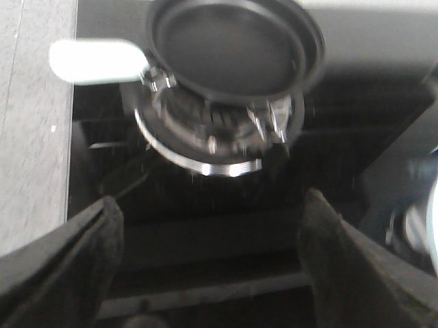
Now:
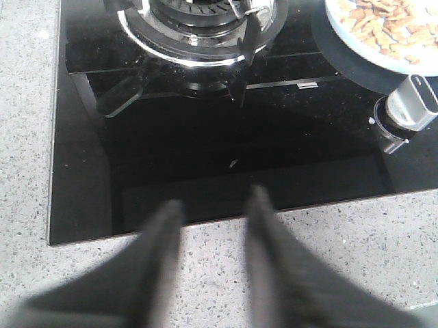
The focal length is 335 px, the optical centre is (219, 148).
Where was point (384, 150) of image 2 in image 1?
hidden
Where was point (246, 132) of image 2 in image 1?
[264, 253]
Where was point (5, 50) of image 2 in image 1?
[11, 147]
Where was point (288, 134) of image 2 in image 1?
hidden
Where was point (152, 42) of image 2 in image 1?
[170, 147]
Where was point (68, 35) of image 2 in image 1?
[79, 131]
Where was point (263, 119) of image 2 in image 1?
[282, 238]
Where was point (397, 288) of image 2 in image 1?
out of view
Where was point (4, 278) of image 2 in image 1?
out of view
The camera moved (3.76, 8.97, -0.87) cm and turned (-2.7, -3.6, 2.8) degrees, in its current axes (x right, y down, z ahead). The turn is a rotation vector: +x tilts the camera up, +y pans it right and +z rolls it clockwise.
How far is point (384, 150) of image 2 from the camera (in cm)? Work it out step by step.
Same point in image 1: hidden, so can't triangulate
Estimated depth ~ 30.4 cm
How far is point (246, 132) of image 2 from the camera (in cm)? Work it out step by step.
Same point in image 1: (264, 253)
Lens distortion: small
Corrected for the turn = (264, 253) rotated by (2.7, 3.6, -2.8) degrees = (290, 234)
Parallax in y = 234 - 132 = 102 px
Pixels from centre = 234 - 148 = 86 px
Depth = (focal length * move down - pixels from centre * move ahead) / parallax = (335 * 8.97 - 86 * (-0.87)) / 102 = (3004.95 - (-74.82)) / 102 = 3079.77 / 102 = 30.2 cm
